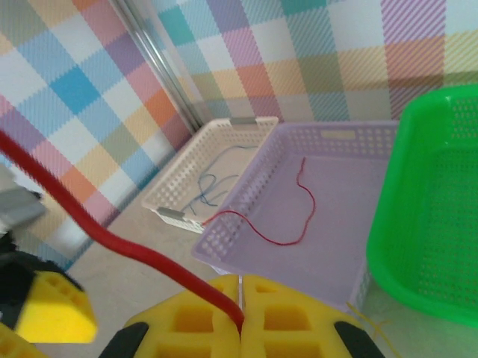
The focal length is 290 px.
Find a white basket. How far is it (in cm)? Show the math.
Pixel: (179, 186)
Opposite edges: (167, 222), (240, 119)
Span in pixels = √((240 − 167)² + (222 − 119)²) = 126 px
True span ≈ 29.7 cm
Distance = focal length × true span ÷ span in pixels = 290 × 29.7 ÷ 126 = 68.4 cm
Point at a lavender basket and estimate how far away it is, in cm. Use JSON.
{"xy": [336, 134], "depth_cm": 55.8}
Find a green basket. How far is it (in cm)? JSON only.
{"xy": [433, 224], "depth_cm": 41.7}
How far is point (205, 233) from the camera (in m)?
0.481
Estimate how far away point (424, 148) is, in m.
0.483
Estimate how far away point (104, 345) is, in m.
0.505
